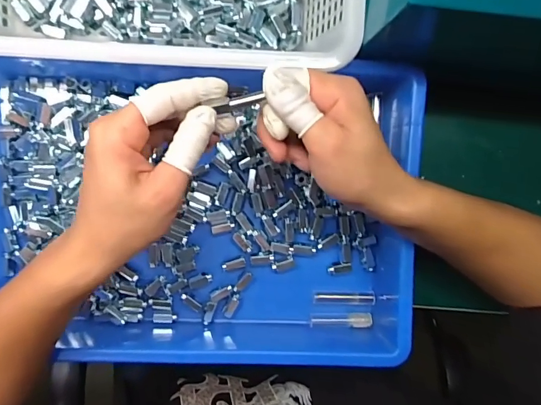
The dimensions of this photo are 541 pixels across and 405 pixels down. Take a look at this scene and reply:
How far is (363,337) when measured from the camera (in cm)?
39.7

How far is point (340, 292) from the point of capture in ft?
1.335

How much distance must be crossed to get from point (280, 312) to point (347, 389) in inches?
3.95

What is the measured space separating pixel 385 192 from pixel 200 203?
172 mm

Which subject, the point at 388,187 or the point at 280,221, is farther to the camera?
the point at 280,221

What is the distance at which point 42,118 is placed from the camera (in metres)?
0.359

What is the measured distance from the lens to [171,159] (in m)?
0.255

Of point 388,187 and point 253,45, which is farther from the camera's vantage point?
point 253,45

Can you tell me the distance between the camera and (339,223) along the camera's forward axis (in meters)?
0.403

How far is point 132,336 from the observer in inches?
15.16

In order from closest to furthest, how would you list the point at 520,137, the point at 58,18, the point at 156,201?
the point at 156,201, the point at 58,18, the point at 520,137

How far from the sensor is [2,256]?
36.5cm

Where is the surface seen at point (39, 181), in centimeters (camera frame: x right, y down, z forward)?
(-20.2, -1.8, 36.3)

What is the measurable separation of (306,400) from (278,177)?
19.6 centimetres

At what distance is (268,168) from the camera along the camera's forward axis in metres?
0.390

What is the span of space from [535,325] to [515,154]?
325 millimetres

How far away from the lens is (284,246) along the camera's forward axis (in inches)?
15.67

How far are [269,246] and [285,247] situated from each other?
0.59 inches

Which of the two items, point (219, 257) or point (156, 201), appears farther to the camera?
point (219, 257)

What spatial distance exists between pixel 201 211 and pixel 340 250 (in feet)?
0.440

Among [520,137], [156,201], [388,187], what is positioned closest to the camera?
[156,201]

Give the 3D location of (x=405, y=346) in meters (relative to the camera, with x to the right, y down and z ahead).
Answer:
(0.110, 0.118, 0.361)

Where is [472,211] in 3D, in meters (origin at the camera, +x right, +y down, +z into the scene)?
(0.142, 0.006, 0.313)
